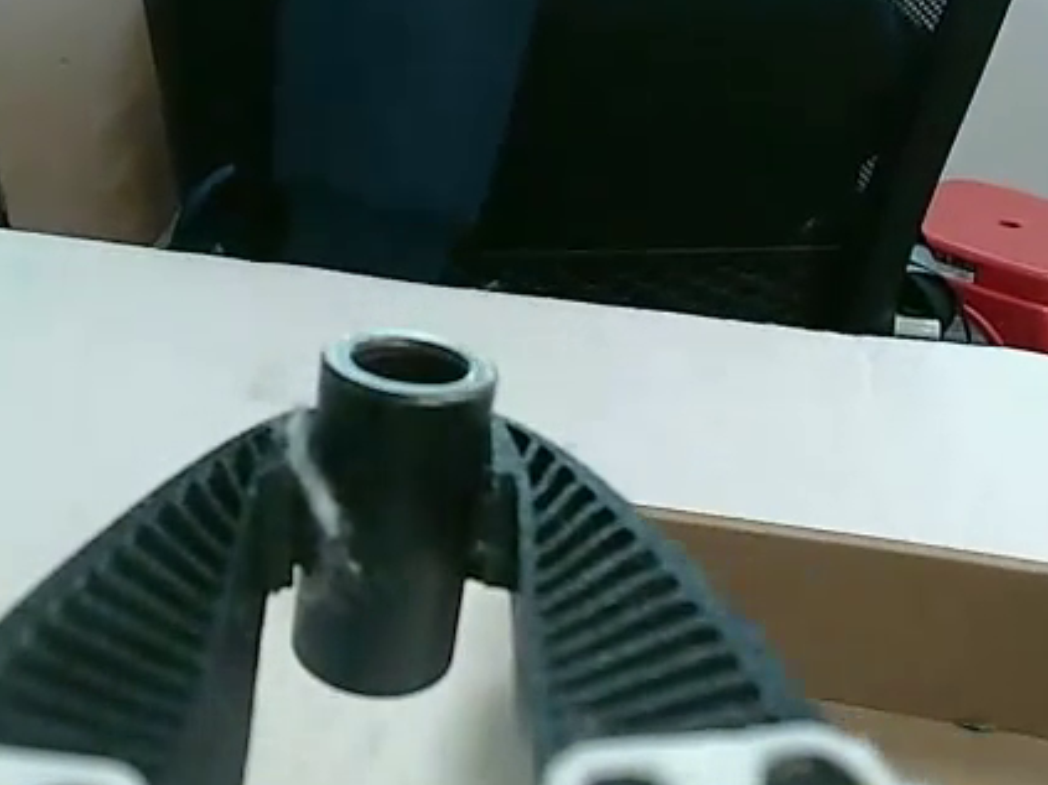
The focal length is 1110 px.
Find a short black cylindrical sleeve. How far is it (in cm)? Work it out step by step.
Position in the image: (397, 526)
Opposite edges: (307, 510), (483, 518)
Size in pixels = √((483 - 307)² + (518 - 510)²) = 176 px
Actual size ≈ 2.0 cm
Distance = focal length · actual size / size in pixels = 1110 · 2.0 / 176 = 12.6 cm
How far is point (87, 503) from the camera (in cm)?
36.1
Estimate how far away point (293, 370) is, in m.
0.441
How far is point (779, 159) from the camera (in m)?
0.697
